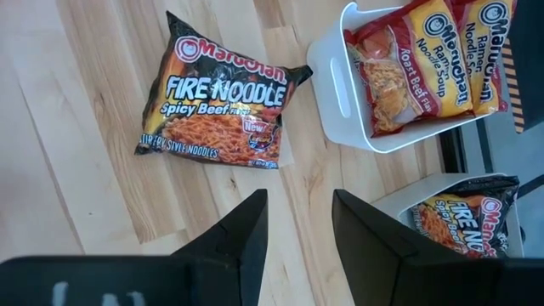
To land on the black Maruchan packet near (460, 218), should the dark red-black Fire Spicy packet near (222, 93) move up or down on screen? down
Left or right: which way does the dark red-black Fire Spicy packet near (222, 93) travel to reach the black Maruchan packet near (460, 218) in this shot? right
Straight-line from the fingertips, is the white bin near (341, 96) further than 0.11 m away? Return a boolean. true
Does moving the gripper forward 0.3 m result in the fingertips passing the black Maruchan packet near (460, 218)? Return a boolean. true
